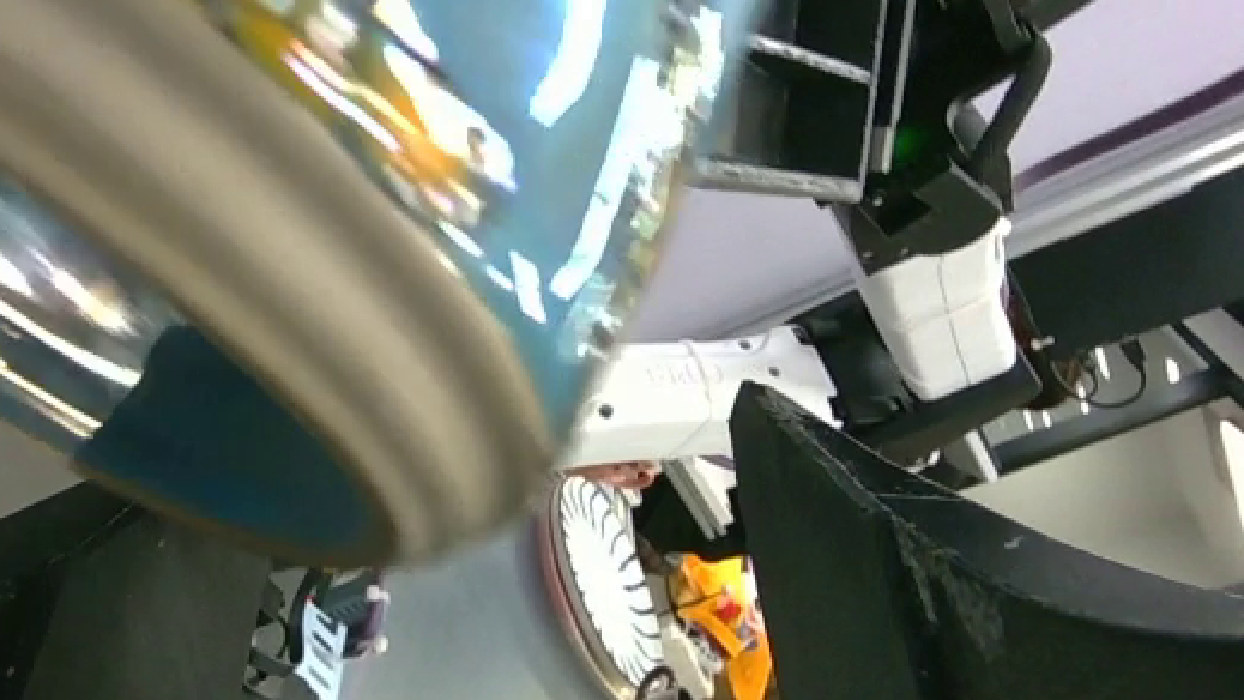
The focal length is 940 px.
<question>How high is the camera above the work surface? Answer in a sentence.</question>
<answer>It's 11.6 inches up.</answer>
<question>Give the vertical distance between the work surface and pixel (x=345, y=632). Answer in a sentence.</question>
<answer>Its height is 0.0 inches.</answer>
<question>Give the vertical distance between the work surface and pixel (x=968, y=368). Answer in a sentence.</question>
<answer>Its height is 13.9 inches.</answer>
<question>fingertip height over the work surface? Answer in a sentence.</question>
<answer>The tips are 9.7 inches up.</answer>
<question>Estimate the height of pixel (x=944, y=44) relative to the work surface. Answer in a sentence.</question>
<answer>It's 14.3 inches up.</answer>
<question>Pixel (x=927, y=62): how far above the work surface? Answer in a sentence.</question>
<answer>It's 14.1 inches up.</answer>
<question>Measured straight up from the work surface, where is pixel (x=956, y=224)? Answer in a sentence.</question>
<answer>Its height is 13.8 inches.</answer>
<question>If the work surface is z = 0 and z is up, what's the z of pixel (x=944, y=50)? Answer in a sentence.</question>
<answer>It's 14.3 inches up.</answer>
